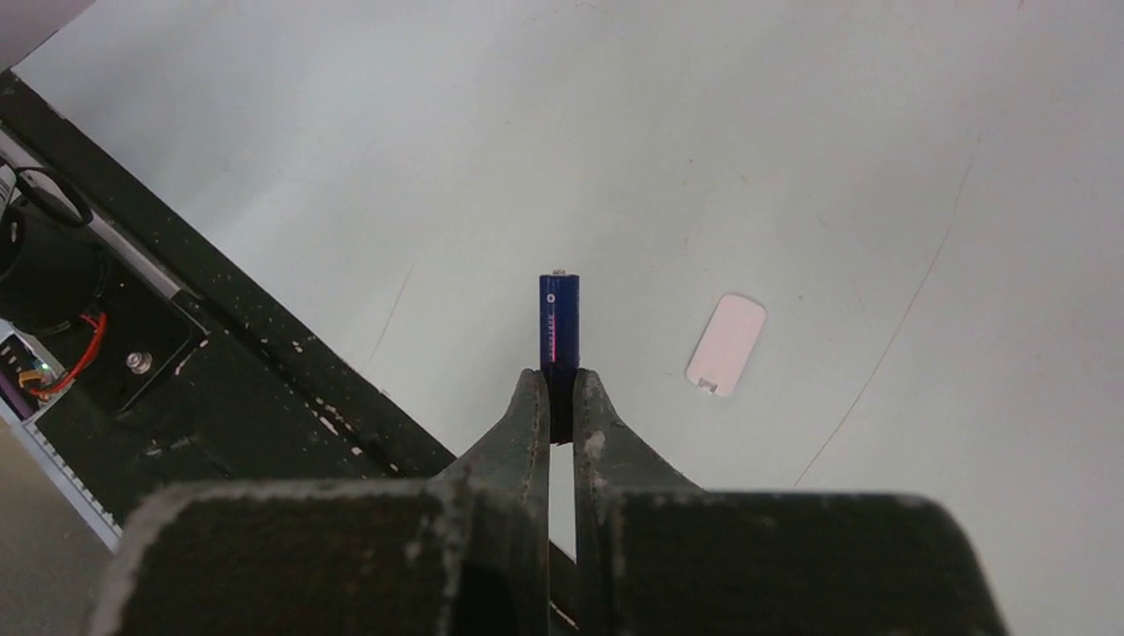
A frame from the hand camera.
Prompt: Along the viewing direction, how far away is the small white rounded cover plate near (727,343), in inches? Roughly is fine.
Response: 13in

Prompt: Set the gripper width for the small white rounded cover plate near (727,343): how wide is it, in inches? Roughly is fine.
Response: 1in

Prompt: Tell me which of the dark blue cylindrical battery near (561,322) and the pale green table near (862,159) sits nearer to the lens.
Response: the dark blue cylindrical battery

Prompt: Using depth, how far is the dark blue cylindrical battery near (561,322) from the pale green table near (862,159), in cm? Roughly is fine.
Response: 30cm

